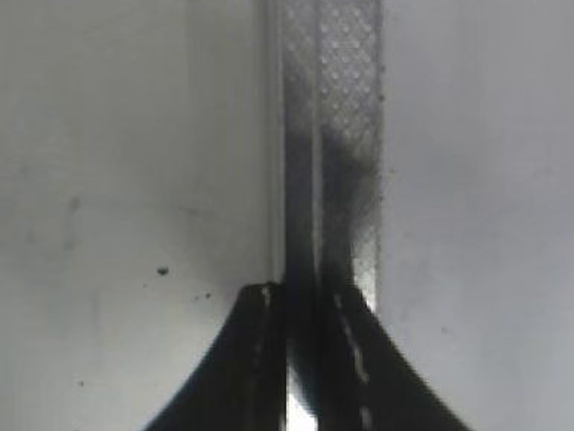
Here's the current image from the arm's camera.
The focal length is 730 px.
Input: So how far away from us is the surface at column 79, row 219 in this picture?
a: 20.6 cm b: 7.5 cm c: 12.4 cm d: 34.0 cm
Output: c
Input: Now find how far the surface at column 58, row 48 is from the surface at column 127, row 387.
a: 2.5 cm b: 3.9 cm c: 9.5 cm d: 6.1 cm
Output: d
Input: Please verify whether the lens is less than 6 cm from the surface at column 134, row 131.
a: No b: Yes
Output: a
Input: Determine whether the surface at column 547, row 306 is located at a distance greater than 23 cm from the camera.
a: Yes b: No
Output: b
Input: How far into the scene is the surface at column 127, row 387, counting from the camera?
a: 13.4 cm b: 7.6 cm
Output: a
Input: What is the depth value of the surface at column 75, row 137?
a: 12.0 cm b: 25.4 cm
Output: a
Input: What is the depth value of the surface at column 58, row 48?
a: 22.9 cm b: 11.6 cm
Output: b
